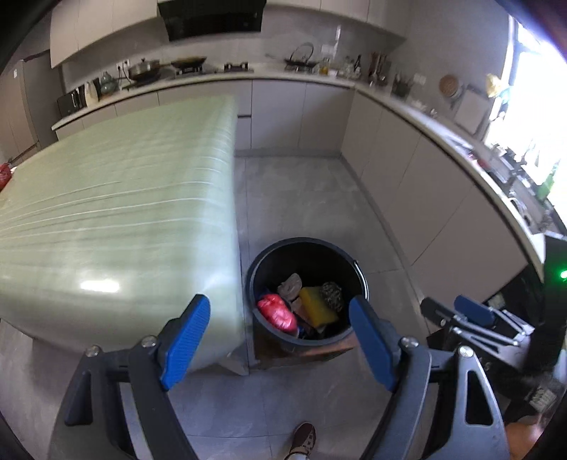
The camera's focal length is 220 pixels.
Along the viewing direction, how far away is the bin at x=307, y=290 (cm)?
51.4 centimetres
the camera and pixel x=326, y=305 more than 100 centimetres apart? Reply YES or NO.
NO
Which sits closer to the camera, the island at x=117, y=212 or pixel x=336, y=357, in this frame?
the island at x=117, y=212
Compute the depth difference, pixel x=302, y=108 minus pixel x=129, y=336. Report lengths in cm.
139.6 centimetres
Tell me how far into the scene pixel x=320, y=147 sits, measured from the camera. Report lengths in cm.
189.5 centimetres
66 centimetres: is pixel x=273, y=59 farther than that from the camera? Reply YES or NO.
YES
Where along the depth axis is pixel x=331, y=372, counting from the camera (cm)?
85.3 centimetres
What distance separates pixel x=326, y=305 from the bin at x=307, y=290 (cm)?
6.0 centimetres
